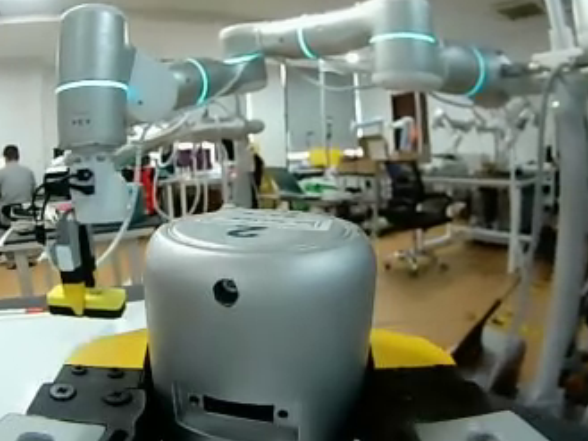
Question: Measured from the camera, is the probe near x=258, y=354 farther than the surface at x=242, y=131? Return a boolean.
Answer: False

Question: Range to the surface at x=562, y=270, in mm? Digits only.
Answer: 811

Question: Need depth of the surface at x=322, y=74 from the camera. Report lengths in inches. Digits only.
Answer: 191.5

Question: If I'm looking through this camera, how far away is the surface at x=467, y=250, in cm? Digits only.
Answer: 333.4

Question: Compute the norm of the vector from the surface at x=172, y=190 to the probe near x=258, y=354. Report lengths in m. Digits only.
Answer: 5.026

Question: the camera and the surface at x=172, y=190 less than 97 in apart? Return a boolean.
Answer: False

